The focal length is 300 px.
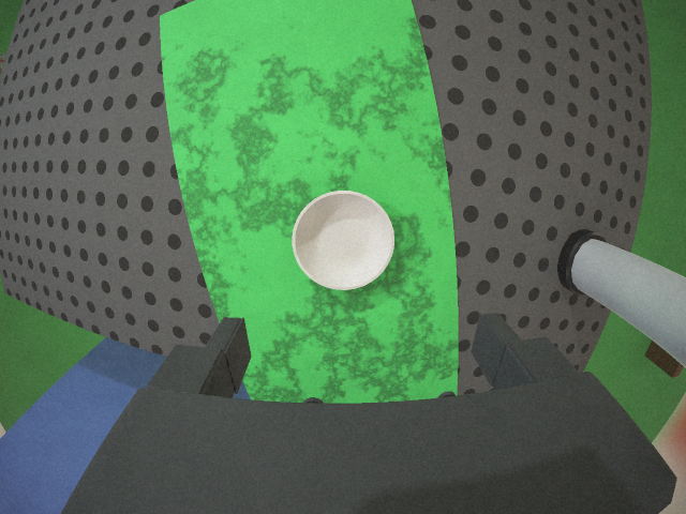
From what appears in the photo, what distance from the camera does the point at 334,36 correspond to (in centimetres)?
26.2

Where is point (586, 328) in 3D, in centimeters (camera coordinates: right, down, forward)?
(39.3, 11.5, 37.0)

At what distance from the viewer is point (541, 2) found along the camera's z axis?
0.775ft

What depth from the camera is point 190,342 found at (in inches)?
14.32

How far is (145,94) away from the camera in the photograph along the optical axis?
27.2 centimetres

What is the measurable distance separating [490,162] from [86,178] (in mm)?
511

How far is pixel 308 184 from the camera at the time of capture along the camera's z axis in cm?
30.8

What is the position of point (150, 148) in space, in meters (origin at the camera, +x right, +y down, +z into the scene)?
(-0.226, -0.128, 0.292)

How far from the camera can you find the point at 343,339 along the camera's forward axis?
36.0cm

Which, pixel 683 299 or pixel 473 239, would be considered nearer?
pixel 683 299

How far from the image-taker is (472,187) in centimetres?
31.1

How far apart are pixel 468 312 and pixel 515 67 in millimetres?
307

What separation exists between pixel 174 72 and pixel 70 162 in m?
0.21

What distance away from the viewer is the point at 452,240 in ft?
1.07

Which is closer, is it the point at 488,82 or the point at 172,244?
the point at 488,82

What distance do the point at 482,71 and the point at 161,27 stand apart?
1.260ft

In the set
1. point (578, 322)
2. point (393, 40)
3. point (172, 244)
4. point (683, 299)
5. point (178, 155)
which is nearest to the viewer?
point (683, 299)
